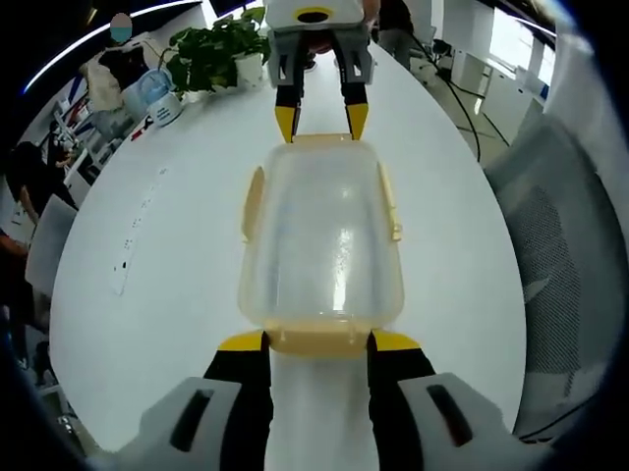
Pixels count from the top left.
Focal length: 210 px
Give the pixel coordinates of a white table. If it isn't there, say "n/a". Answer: (167, 255)
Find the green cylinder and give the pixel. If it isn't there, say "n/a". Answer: n/a
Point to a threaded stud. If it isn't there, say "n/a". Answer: n/a
